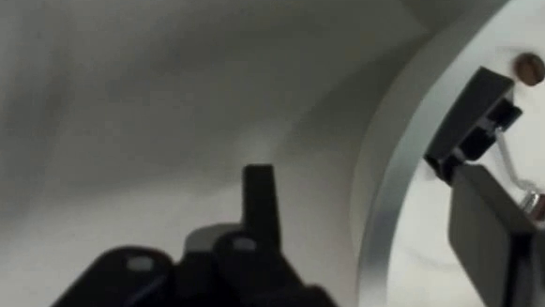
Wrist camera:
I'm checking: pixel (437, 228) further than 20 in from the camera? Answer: Nope.
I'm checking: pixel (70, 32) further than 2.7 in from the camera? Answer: Yep.
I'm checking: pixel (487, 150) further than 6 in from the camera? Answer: Yep.
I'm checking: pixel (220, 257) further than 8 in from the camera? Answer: Nope.
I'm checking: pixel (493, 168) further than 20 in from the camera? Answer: Nope.
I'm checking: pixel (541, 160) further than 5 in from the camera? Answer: Yep.
